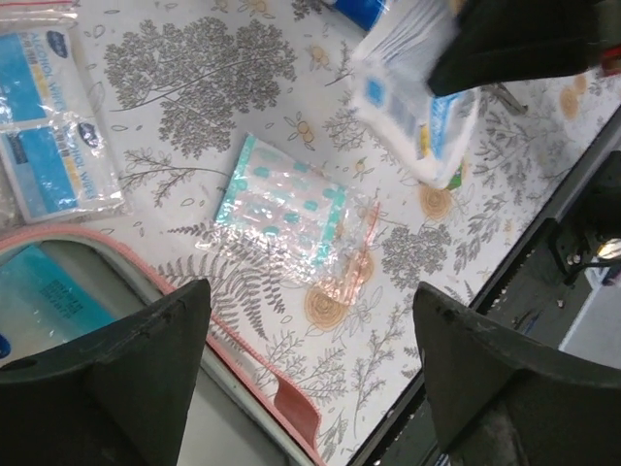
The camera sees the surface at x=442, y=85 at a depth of 23 centimetres.
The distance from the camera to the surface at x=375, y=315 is 35 centimetres.
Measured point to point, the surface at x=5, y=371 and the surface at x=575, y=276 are 55 centimetres apart.
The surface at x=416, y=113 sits 23 centimetres from the camera.
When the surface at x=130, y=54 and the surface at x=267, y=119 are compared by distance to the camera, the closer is the surface at x=130, y=54.
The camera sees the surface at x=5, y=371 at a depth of 7 centimetres.
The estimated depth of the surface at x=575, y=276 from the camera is 48 centimetres.
